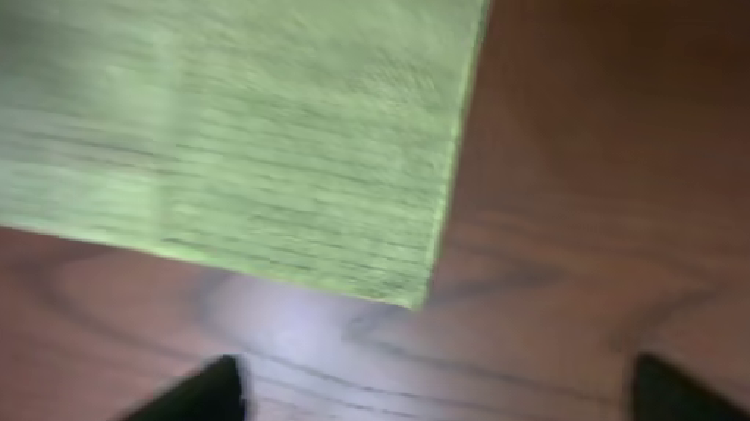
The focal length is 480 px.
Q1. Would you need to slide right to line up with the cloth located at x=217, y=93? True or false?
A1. false

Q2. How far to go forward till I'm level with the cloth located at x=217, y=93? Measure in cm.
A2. Something like 18.0 centimeters.

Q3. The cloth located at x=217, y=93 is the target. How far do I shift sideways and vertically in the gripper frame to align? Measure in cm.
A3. The gripper should go 11.2 centimeters to the left and 2.6 centimeters up.

